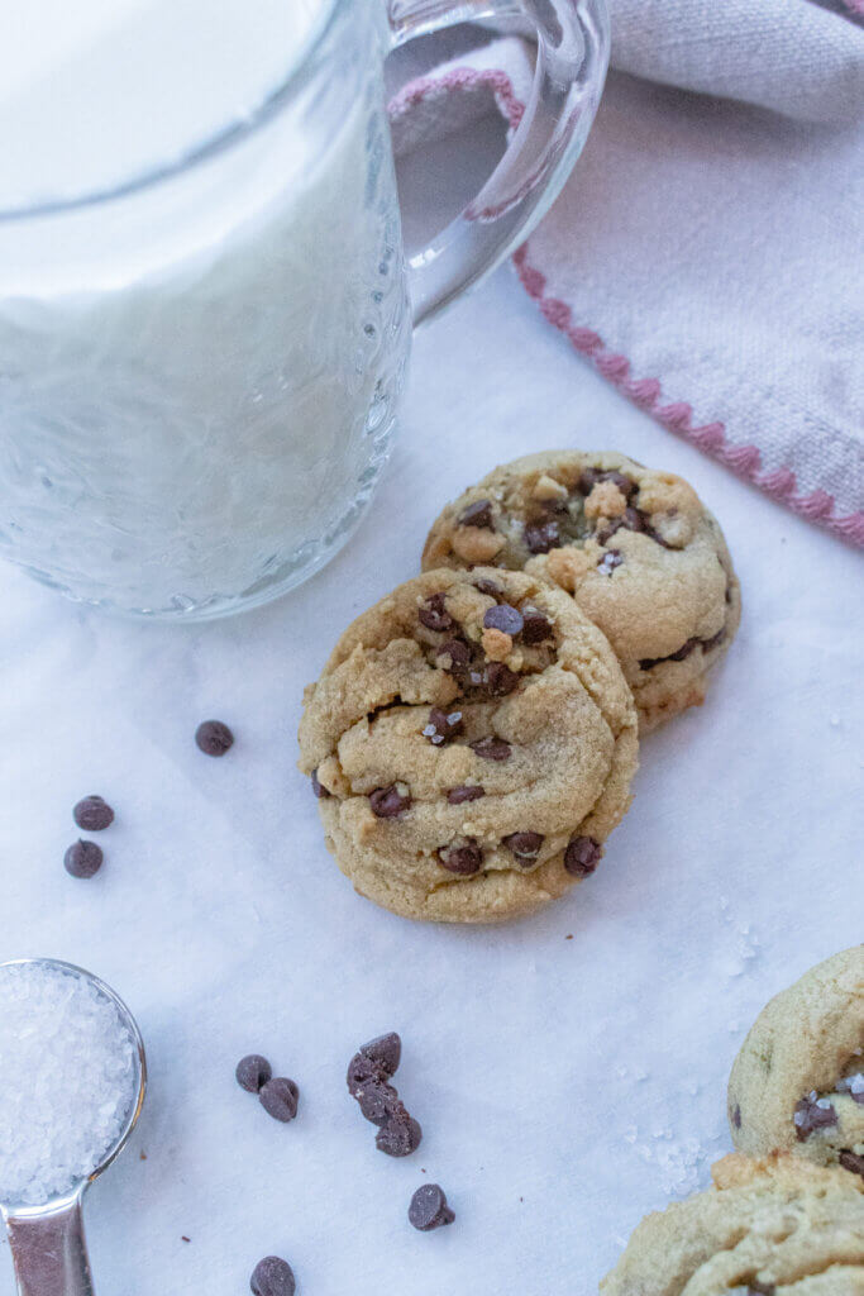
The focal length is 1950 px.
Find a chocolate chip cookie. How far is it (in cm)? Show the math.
Location: (471, 746)
Edge pixels: (432, 919), (506, 572)
Size in pixels = sqrt((506 - 432)^2 + (919 - 572)^2) = 355 px
True size ≈ 5.7 cm
Depth = focal length * true size / size in pixels = 1950 * 5.7 / 355 = 31.3 cm
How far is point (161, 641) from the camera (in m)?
0.347
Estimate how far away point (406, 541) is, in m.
0.353
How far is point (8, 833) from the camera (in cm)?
33.5
